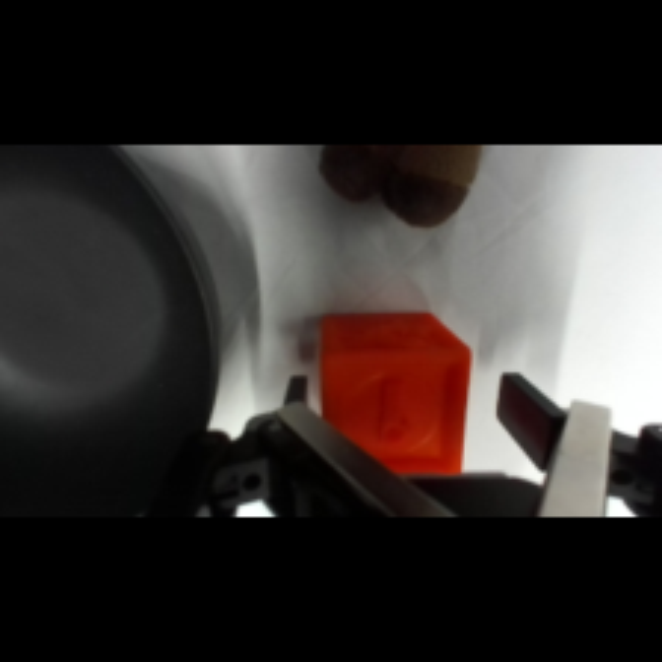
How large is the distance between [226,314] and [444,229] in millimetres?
108

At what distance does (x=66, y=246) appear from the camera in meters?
0.159

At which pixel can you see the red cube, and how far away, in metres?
(394, 388), 0.134 metres

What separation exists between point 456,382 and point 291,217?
0.322 feet

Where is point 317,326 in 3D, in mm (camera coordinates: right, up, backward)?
(-7, 4, -172)

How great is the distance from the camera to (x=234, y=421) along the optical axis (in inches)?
7.34

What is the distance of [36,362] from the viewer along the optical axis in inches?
6.86

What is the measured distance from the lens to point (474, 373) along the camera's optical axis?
7.12 inches

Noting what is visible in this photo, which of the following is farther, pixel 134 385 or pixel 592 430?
pixel 134 385

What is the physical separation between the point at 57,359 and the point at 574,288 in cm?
25.1

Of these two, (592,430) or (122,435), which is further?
(122,435)

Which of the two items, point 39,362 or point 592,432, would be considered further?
point 39,362

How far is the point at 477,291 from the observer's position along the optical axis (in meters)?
0.169

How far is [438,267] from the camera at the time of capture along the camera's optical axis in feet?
0.541

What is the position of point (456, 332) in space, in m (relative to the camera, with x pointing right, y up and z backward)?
(0.060, 0.001, -0.174)

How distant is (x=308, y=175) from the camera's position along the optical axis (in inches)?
6.02

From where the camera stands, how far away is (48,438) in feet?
0.566

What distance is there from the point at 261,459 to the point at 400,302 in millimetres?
100

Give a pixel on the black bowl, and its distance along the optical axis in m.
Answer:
(90, 326), 0.170 m
